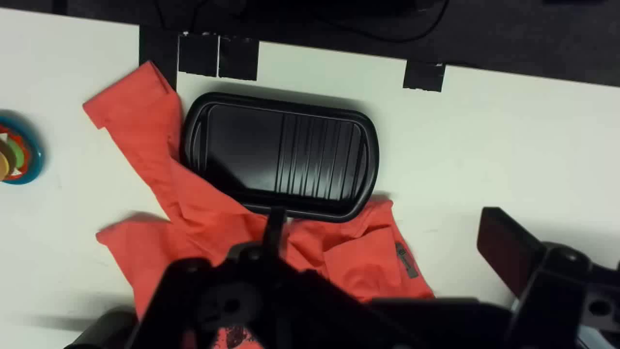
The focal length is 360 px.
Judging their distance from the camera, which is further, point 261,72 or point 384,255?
point 384,255

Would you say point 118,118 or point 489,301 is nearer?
point 118,118

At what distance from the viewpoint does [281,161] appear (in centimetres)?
48.4

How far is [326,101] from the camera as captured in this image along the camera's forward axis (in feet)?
1.527

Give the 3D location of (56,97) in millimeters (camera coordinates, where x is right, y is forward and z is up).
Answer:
(-339, 473, 104)

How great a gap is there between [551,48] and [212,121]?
1.142m

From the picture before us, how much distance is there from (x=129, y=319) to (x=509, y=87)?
639 millimetres

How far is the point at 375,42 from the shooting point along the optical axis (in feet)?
3.675

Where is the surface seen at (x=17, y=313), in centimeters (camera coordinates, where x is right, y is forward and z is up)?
(-47.6, 57.6, -22.3)

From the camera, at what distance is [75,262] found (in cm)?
54.5

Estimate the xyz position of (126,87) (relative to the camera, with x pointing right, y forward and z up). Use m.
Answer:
(-0.237, 0.456, 0.114)

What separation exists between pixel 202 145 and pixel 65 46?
0.210 meters

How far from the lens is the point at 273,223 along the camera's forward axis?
139mm

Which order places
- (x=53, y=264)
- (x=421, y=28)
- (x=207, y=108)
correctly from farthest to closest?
(x=421, y=28), (x=53, y=264), (x=207, y=108)

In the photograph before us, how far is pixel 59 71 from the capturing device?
46.3 cm

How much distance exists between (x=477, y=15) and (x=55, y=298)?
126.4cm

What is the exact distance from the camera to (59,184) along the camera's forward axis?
50.9 centimetres

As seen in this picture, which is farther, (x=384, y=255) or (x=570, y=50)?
(x=570, y=50)

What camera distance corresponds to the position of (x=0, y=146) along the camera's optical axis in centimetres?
45.2

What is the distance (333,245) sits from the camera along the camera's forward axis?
50.0 centimetres

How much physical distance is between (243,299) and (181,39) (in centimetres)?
41.9

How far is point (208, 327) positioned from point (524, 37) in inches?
51.55

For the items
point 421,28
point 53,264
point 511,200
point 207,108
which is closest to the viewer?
point 207,108
